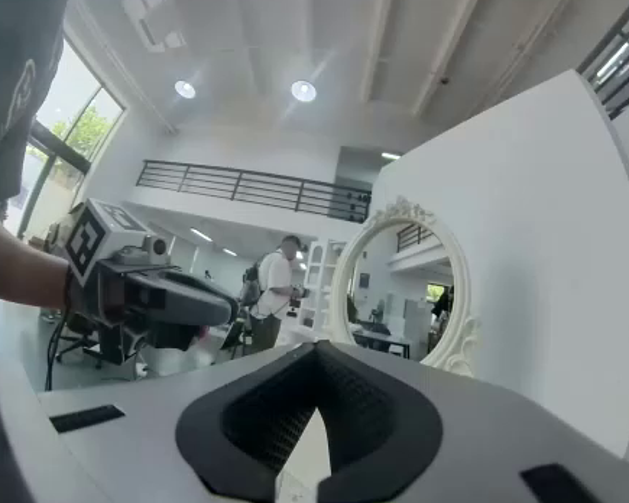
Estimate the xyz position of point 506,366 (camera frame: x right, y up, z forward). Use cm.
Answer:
(73.5, -46.6, 62.9)

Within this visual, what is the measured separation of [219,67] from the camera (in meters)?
3.461

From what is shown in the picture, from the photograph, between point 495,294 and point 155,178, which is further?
point 155,178

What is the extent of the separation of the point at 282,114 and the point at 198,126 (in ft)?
7.221

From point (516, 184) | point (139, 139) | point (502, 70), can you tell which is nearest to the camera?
point (516, 184)

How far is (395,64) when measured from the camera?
3.241 metres

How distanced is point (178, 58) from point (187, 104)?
118.7cm

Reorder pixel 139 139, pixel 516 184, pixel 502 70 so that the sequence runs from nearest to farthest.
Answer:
pixel 516 184
pixel 502 70
pixel 139 139

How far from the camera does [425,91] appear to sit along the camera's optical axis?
350.4 centimetres

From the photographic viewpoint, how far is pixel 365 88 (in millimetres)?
3778

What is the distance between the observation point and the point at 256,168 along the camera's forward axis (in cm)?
439.7

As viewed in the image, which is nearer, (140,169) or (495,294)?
(495,294)

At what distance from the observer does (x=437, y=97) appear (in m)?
3.647

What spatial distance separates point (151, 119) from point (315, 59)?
4.039 meters

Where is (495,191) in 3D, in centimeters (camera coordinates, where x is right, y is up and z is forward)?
(90.3, 28.6, 86.8)

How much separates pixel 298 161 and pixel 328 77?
6.265ft

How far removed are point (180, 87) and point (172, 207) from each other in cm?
252.3

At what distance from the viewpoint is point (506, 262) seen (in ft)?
2.470

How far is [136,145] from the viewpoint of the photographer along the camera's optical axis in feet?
12.641

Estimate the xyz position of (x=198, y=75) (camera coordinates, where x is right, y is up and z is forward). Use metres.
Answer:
(-2.574, 3.743, 3.583)

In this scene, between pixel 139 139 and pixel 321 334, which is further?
pixel 139 139

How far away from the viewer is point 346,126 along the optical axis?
4.706 meters

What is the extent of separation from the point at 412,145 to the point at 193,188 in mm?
5159
